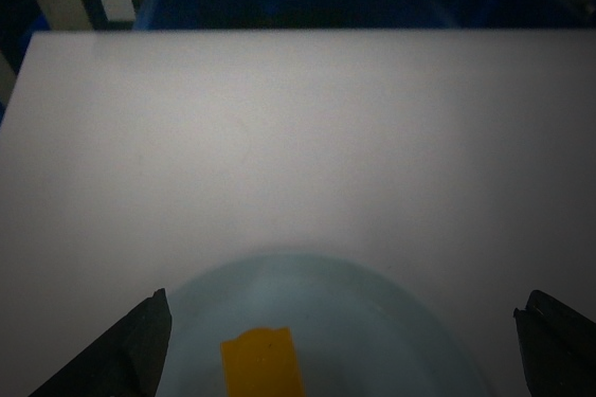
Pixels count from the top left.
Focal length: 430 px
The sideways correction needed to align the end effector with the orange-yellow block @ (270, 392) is 2.2cm to the left.
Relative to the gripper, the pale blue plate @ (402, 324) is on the right.
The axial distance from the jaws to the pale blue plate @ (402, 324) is 8.9cm.
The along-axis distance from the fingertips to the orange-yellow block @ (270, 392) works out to 2.7cm.
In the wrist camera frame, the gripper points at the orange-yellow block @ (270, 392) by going down.
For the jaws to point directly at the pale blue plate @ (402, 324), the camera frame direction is down.
